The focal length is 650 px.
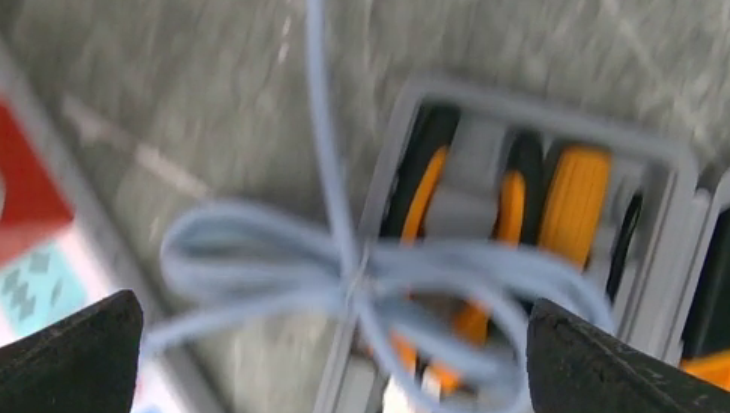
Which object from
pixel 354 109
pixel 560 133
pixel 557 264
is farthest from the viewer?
pixel 354 109

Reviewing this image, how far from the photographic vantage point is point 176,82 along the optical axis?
28.2 centimetres

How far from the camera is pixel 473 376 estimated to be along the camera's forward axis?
237 millimetres

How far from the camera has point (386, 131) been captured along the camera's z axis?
0.279m

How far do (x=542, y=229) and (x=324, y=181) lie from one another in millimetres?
91

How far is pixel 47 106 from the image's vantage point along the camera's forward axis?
28.5cm

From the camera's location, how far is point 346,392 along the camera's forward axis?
10.95 inches

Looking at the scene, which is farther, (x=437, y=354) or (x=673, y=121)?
(x=673, y=121)

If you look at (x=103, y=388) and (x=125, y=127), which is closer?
(x=103, y=388)

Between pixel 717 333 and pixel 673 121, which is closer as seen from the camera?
pixel 717 333

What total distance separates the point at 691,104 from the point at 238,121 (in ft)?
0.630

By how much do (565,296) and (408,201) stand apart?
6.9 centimetres

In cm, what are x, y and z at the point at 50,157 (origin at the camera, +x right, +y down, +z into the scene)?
(-13.0, -2.0, 26.7)

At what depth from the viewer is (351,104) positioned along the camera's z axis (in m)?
0.280

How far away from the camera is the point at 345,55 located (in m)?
0.279

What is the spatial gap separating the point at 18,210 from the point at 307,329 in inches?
4.90

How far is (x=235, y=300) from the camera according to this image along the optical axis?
10.38 inches

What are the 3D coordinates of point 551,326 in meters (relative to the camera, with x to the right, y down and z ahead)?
(0.037, 0.024, 0.128)

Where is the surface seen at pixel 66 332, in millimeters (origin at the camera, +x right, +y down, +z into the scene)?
(-52, 22, 112)

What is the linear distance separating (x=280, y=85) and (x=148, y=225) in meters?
0.084

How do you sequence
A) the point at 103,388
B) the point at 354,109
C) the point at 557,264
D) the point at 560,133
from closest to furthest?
the point at 103,388, the point at 557,264, the point at 560,133, the point at 354,109

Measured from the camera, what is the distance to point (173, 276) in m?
0.262

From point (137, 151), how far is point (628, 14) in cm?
21.7
